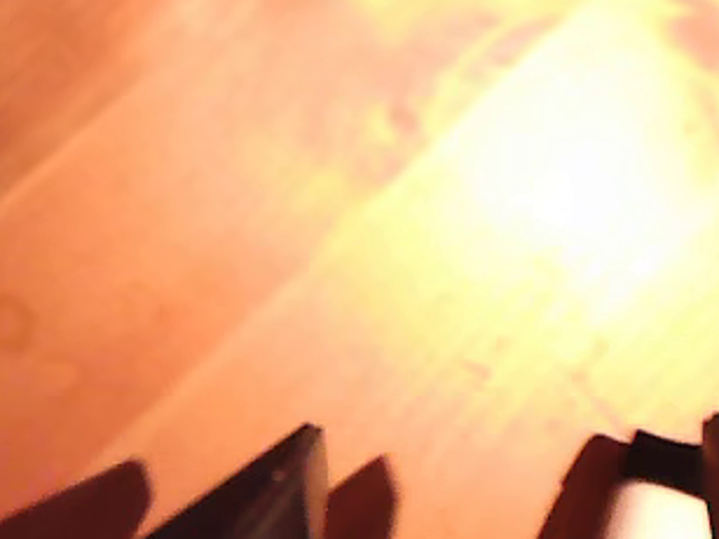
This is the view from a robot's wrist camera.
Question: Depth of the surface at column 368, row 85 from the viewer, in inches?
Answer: 8.5 in

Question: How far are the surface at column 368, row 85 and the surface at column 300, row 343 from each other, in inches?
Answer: 2.1 in

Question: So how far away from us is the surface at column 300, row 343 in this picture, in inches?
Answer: 8.3 in

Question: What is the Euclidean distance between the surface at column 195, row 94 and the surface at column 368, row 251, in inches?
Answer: 1.8 in

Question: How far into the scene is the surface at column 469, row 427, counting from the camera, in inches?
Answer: 8.4 in

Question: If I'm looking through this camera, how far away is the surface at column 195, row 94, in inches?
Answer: 8.3 in

